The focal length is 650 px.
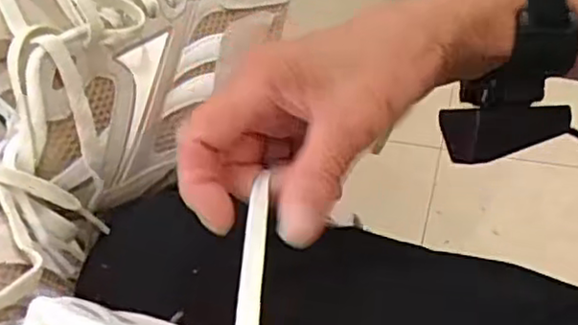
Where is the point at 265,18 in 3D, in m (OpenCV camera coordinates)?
(-0.015, -0.090, 0.411)

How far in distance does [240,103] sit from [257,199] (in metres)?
0.042

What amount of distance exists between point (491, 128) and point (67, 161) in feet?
0.686

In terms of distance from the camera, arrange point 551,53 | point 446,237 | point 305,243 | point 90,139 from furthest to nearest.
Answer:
point 446,237 → point 90,139 → point 551,53 → point 305,243

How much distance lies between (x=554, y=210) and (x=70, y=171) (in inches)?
24.84

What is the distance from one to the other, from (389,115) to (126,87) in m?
0.158

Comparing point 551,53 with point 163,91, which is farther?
point 163,91

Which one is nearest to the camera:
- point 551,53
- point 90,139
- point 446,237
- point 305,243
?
point 305,243

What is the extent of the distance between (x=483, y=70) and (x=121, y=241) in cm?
21.6

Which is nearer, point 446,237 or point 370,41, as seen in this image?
point 370,41

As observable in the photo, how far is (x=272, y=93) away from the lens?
10.76 inches

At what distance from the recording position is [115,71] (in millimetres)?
354

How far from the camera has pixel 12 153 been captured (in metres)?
0.336

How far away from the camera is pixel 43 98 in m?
0.330

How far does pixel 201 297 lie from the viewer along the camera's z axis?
0.398 metres

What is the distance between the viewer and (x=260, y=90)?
0.273 meters

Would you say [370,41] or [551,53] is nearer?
[370,41]

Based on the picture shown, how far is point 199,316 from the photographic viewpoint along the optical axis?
0.400 meters

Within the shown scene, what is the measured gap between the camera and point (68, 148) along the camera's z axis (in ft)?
1.114

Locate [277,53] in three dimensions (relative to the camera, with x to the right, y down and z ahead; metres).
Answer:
(-0.005, -0.046, 0.275)

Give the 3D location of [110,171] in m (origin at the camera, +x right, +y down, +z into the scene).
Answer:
(-0.089, 0.003, 0.357)

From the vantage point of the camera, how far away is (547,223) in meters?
0.800
